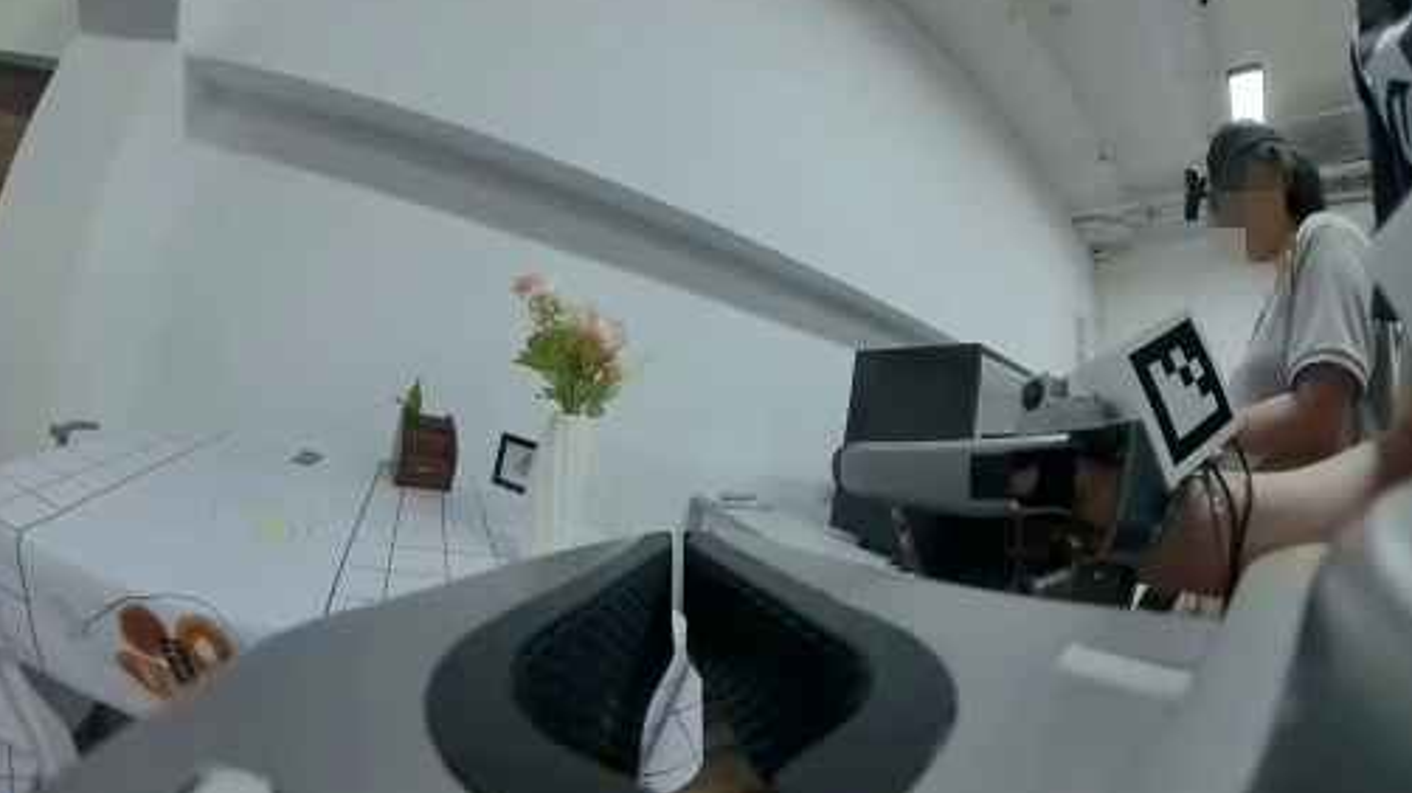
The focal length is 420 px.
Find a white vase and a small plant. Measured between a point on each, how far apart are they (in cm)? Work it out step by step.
White vase: pixel (561, 468), depth ~ 50.3 cm
Small plant: pixel (572, 347), depth ~ 51.1 cm
Offset in the image plane ~ 15.1 cm
Depth offset = 51.1 - 50.3 = 0.8 cm
Total distance = sqrt(offset in the image plane**2 + depth offset**2) = sqrt(15.1**2 + 0.8**2) = 15.1 cm
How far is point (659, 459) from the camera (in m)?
1.12
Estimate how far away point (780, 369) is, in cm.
131.9
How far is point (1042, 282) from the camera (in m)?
2.17
